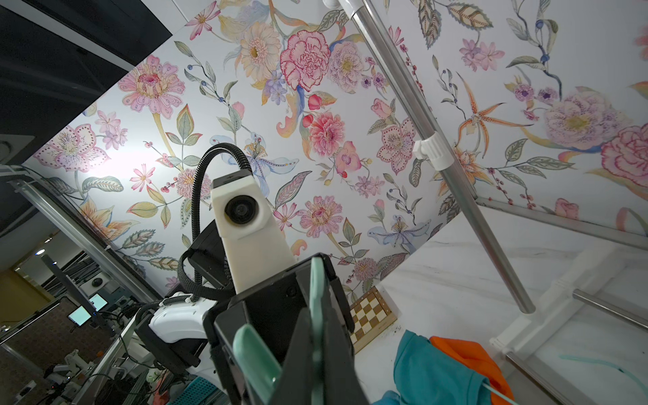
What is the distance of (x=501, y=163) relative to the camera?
24.97 inches

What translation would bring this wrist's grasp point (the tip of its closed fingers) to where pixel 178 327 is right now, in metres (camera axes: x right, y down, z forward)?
(-0.216, 0.144, 0.259)

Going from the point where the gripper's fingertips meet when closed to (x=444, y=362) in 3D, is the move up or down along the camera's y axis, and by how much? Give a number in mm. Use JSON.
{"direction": "down", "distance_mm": 201}

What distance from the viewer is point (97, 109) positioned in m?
0.635

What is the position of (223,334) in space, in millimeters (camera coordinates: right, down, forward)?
(-54, 76, 131)

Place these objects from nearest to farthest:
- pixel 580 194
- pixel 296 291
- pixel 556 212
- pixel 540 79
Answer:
pixel 296 291 < pixel 540 79 < pixel 580 194 < pixel 556 212

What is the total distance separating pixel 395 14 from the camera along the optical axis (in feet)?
2.076

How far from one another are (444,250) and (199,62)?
901 mm

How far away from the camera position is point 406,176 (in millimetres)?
811

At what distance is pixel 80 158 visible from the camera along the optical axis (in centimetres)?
64.9

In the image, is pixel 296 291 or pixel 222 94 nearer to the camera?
pixel 296 291

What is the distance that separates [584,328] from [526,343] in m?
0.092

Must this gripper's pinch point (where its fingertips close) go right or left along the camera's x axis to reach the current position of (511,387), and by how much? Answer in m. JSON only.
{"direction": "right", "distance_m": 0.326}

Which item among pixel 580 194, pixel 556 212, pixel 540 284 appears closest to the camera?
pixel 540 284

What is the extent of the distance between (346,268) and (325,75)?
62.6 cm

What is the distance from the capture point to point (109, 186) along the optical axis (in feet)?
2.207

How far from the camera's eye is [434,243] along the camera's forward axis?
749 mm

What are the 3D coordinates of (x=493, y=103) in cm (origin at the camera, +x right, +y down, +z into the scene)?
(42.8, -20.4, 54.5)

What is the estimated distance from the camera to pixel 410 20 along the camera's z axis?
598 millimetres

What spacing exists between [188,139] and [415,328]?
0.802 m

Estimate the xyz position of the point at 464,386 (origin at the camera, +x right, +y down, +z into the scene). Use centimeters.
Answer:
(20.9, 25.3, 31.9)

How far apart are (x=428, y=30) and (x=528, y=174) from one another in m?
0.427

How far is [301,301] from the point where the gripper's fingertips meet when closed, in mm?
60

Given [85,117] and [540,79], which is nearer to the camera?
[540,79]

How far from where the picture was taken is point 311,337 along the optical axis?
81 millimetres

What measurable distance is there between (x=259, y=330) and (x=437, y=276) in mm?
646

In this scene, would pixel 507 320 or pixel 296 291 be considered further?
pixel 507 320
